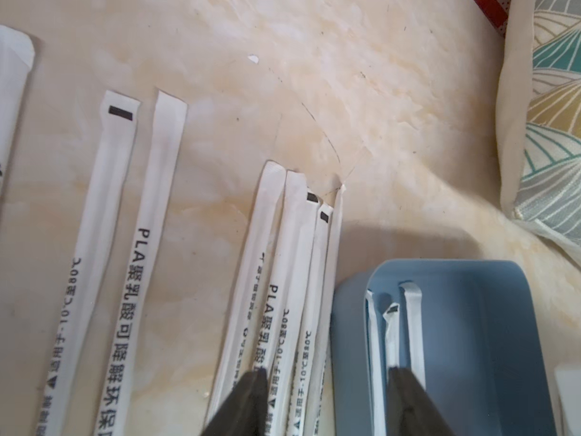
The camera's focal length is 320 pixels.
- gripper-frame vertical shift to the storage box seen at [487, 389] (cm; use signs: + is up): -16.3
- gripper advance to level with the storage box (cm): 11.3
- the storage box sideways correction (cm; use signs: + is right): +13.6
